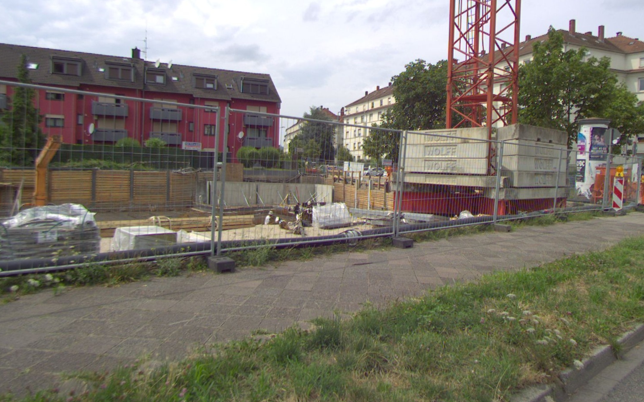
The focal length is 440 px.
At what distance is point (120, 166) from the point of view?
38.2 metres

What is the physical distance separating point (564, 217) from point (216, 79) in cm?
4976

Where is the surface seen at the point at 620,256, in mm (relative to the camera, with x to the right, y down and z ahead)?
(4725, 838, 6931)

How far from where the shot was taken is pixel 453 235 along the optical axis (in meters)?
8.71

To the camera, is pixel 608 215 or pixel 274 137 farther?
pixel 274 137

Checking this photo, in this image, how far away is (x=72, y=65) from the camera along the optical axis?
159 feet

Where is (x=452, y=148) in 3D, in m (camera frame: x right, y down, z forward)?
(4.70, -1.84, 15.70)

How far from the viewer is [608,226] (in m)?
10.9

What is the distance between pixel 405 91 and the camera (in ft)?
114

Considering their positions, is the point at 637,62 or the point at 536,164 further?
the point at 637,62

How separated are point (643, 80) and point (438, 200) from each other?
50740mm

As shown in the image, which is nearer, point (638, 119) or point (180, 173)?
point (638, 119)

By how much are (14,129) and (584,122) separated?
128ft

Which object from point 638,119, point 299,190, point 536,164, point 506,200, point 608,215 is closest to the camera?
point 608,215

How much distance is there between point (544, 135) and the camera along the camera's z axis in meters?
15.4

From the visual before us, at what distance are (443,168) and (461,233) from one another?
24.0ft

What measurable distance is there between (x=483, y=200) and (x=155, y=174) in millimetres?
30409

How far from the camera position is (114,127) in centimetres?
4878

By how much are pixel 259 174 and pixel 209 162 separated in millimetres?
5340

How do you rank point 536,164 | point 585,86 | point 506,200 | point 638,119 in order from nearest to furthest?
point 536,164 → point 506,200 → point 585,86 → point 638,119

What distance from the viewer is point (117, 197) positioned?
37.4 meters

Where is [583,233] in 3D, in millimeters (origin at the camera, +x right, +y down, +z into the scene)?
(5794, 684, 9680)

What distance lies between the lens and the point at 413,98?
1415 inches
